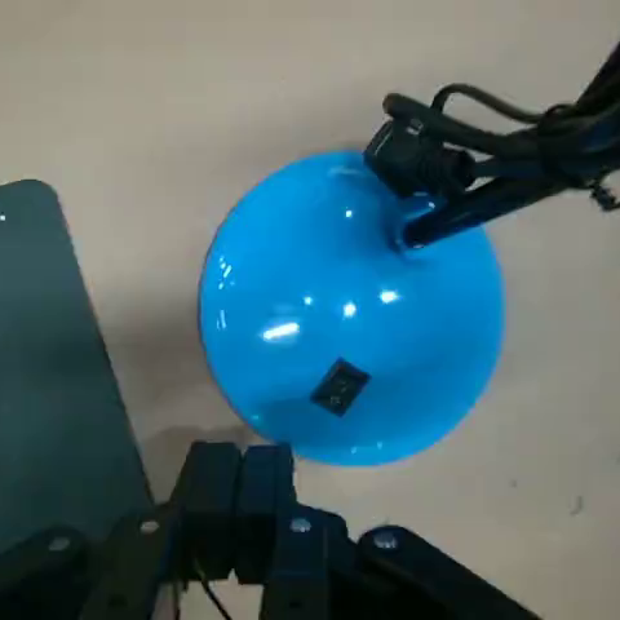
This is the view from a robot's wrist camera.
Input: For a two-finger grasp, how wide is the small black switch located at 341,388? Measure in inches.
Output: About 0.8 in.
